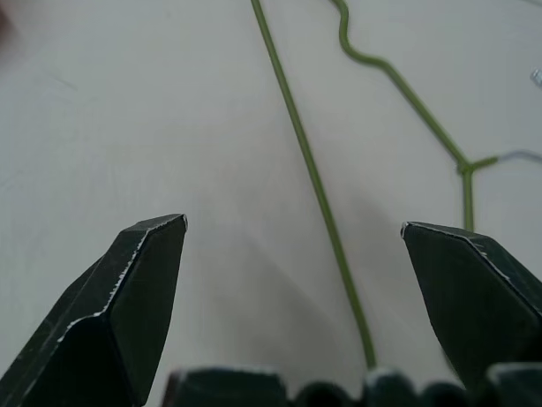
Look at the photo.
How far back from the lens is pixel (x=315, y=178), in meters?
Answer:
0.16 meters
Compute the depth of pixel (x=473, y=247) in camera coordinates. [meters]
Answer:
0.07 meters
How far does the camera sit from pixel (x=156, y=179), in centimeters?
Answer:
15 centimeters
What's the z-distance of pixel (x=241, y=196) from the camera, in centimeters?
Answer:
15 centimeters
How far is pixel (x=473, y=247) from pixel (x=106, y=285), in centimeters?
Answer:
7 centimeters
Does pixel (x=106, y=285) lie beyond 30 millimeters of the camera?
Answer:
yes
